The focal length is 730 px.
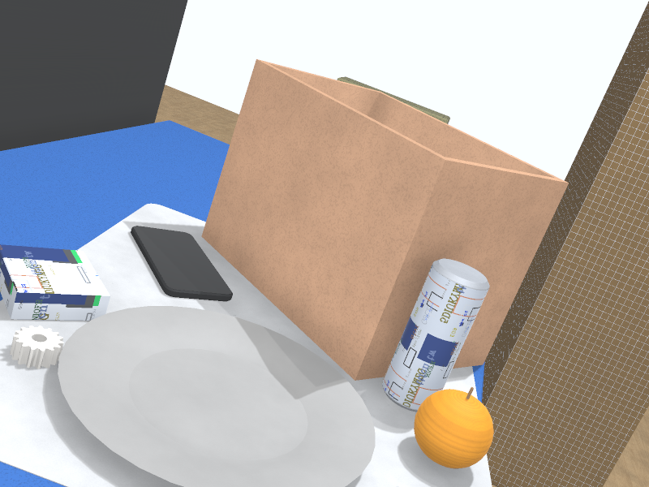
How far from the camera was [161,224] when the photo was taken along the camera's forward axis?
86.6 centimetres

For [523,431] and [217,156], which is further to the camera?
[523,431]

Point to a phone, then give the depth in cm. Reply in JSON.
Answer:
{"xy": [180, 265], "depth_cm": 75.6}

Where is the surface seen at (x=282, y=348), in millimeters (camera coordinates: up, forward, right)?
(-95, 654, -38)

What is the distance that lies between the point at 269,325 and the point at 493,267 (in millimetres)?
231

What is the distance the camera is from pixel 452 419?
56.3 centimetres

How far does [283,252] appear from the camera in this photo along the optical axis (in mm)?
756

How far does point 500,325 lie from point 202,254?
0.335m

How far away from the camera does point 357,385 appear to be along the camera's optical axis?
2.177 ft

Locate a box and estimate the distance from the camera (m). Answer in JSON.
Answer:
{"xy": [50, 284], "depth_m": 0.590}

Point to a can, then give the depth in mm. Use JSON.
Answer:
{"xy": [435, 333], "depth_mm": 626}

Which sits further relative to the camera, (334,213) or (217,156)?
(217,156)

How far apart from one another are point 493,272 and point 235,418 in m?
0.318

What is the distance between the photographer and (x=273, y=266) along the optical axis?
0.767 meters

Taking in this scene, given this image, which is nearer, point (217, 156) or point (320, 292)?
point (320, 292)

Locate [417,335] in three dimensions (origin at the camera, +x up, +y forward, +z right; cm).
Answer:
(-8.1, 63.5, 8.1)

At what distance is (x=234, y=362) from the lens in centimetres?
62.0

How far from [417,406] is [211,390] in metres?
0.192

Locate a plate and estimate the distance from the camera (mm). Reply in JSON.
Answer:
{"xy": [214, 400], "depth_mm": 557}

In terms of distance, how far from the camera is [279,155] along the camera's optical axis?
768 mm

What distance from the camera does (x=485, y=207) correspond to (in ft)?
2.196
